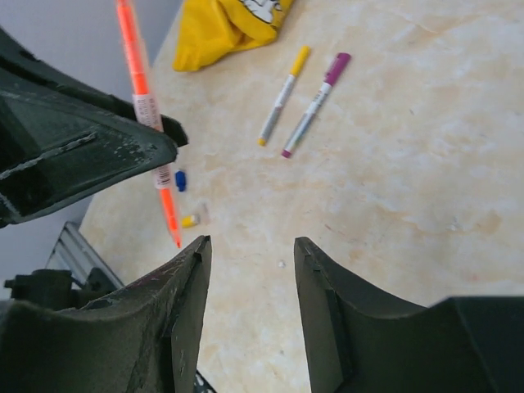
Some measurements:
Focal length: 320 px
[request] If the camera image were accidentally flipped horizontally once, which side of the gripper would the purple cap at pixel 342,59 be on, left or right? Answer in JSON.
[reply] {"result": "left"}
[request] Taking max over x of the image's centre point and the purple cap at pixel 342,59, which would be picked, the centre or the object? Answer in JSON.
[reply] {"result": "the object"}
